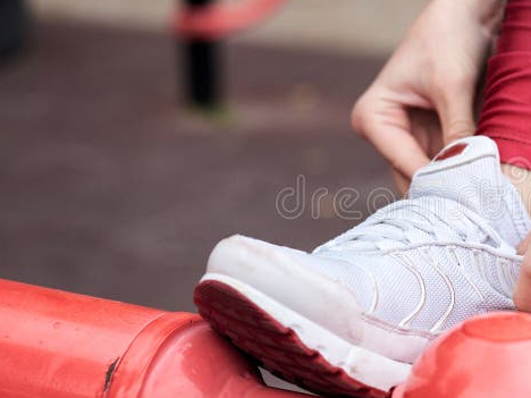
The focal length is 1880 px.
Find the distance between the white sneaker and the camera. Round it. Answer: ~90 centimeters
